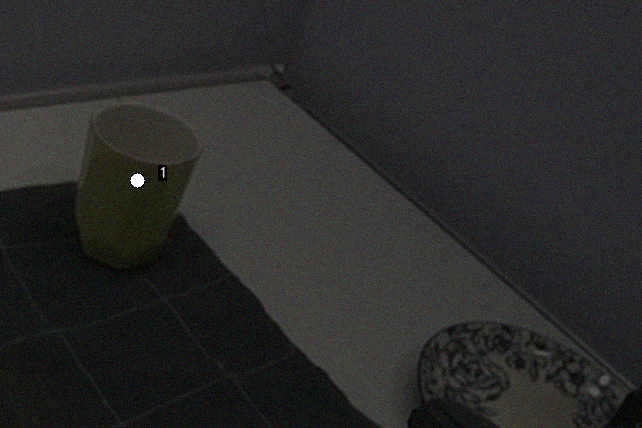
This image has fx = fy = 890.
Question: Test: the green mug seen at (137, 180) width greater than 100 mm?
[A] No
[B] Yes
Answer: A

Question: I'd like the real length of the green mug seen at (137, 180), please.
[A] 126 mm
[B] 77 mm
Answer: A

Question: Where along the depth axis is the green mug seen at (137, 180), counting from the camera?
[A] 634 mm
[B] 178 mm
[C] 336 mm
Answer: A

